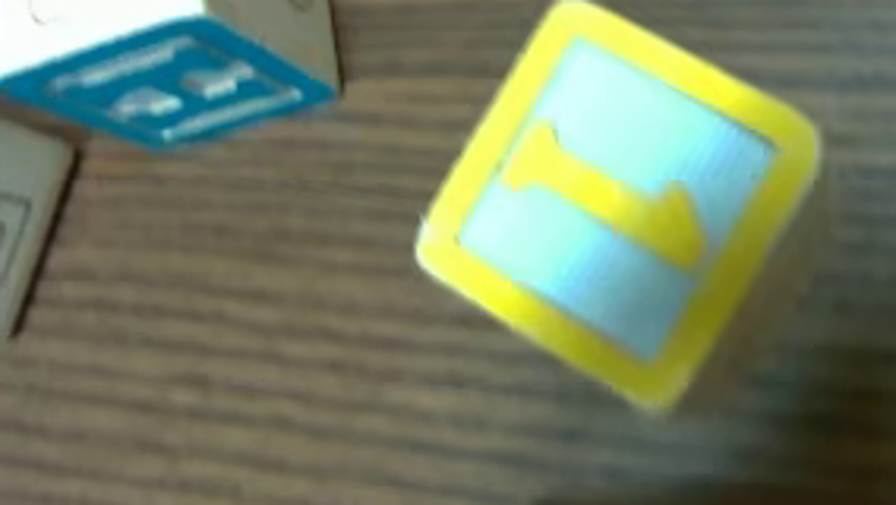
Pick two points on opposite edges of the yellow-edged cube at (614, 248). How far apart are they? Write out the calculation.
Actual size ~ 3.0 cm
Edges: (553, 350), (720, 72)
Size in pixels = sqrt((720 - 553)**2 + (350 - 72)**2) = 324 px
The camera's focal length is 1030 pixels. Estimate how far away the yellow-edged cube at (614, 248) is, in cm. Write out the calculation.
Distance from the camera = focal length * actual size / size in pixels = 1030 * 3.0 / 324 = 9.5 cm
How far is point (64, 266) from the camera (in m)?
0.148
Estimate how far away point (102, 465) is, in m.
0.143
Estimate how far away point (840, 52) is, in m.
0.121
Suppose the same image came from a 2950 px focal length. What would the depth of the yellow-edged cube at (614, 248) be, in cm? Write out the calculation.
Distance from the camera = focal length * actual size / size in pixels = 2950 * 3.0 / 324 = 27.3 cm
